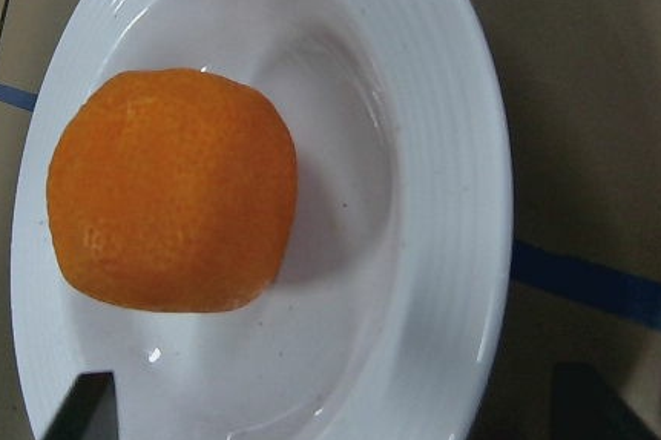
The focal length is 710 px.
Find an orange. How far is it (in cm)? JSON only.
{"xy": [174, 177], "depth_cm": 17.9}
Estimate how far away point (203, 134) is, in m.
0.18
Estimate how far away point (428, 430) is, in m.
0.15
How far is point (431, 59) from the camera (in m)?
0.16
